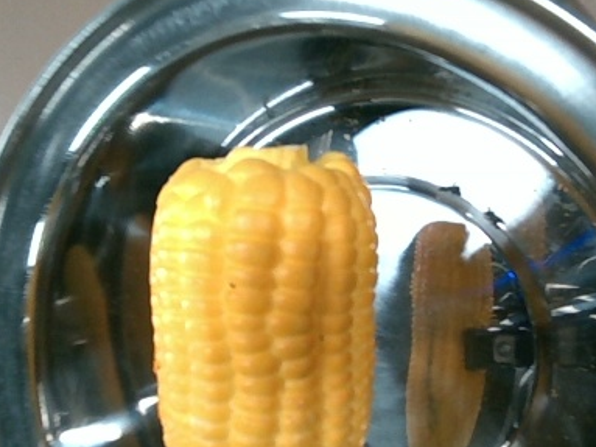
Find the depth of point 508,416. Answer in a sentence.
In this image, the depth of point 508,416 is roughly 23.6 centimeters.
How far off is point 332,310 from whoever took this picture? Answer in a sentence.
From where the picture was taken, point 332,310 is about 11.8 centimeters away.
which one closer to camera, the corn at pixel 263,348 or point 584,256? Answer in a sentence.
Depth-wise, of the corn at pixel 263,348 and point 584,256, the nearer is the corn at pixel 263,348.
